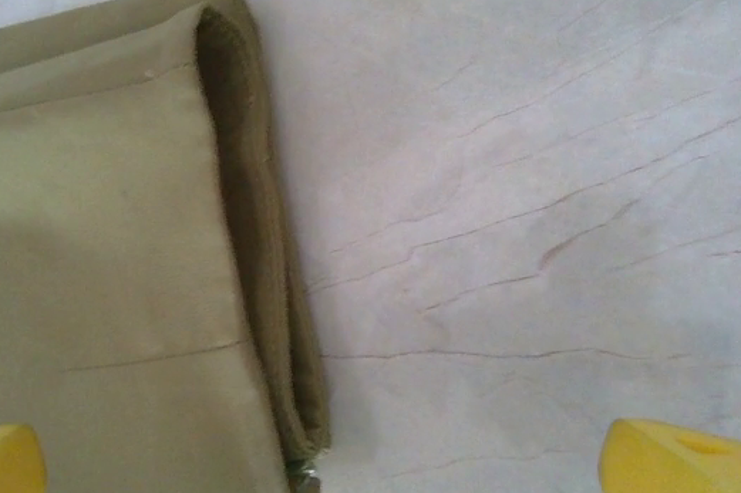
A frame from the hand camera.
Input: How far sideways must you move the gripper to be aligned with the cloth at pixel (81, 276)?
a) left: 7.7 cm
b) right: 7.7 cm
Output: a
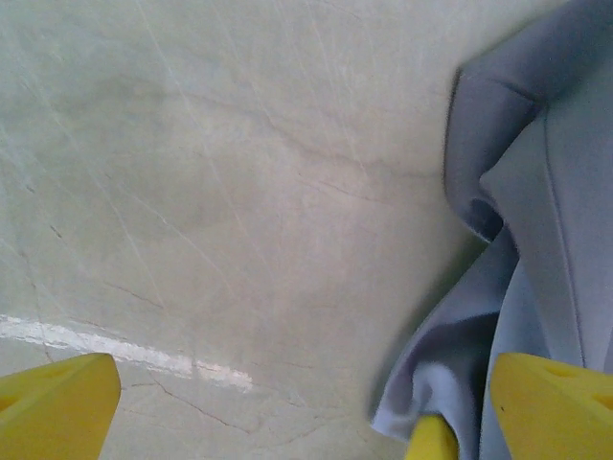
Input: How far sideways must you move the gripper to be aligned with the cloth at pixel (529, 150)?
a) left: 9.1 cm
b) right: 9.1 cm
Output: b
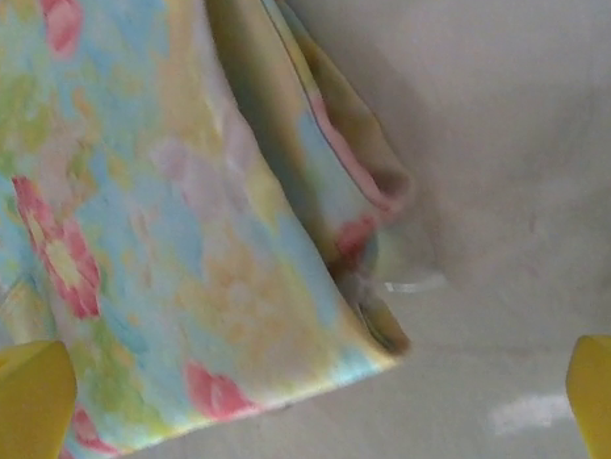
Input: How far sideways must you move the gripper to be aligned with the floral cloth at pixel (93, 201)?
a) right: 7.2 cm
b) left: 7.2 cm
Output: b
